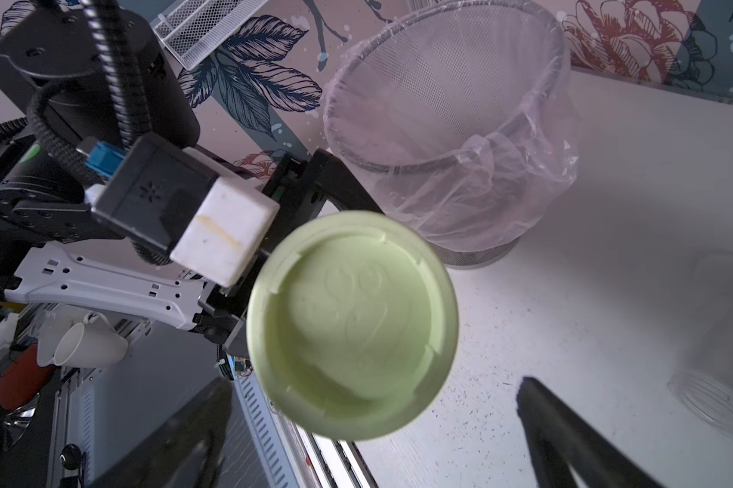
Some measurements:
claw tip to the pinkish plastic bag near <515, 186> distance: 226 mm.
